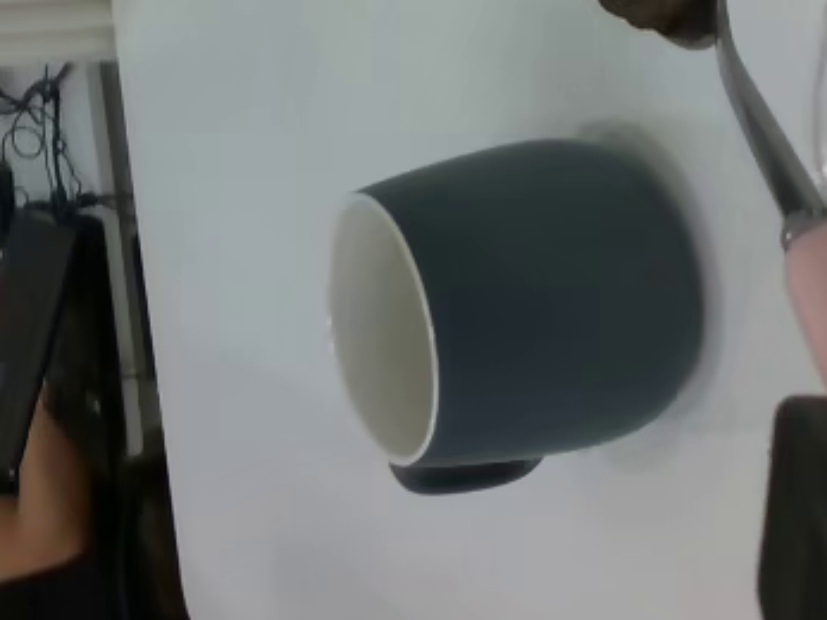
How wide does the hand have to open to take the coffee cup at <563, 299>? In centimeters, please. About 11.3 cm.
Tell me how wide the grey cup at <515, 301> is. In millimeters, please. Looks like 114 mm.
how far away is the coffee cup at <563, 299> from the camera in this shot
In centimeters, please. Roughly 39.4 cm.
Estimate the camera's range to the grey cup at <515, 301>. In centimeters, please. About 38.8 cm from the camera.
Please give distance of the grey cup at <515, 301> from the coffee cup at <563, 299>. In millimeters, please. About 15 mm.
